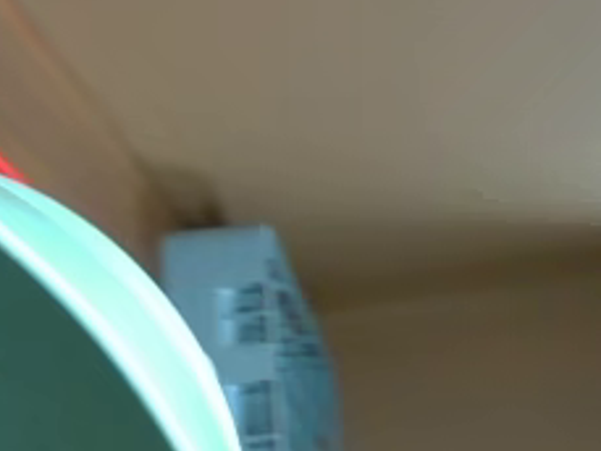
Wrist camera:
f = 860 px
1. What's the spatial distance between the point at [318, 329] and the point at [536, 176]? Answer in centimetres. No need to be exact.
43 cm
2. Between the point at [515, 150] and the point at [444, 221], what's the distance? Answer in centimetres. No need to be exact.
17 cm
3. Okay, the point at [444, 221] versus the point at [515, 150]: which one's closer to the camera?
the point at [515, 150]
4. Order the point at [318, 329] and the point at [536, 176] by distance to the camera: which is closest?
the point at [536, 176]
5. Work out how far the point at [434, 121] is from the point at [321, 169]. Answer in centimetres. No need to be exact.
13 cm
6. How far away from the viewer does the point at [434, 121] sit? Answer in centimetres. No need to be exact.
77 cm
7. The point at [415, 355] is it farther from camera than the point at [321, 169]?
yes
